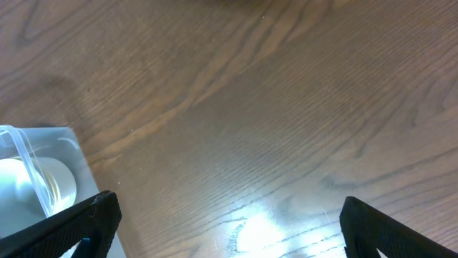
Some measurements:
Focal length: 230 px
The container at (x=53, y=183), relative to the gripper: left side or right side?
Left!

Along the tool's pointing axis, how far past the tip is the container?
0.159 m.

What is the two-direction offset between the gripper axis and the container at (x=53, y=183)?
Left by 0.218 m / down by 0.111 m.

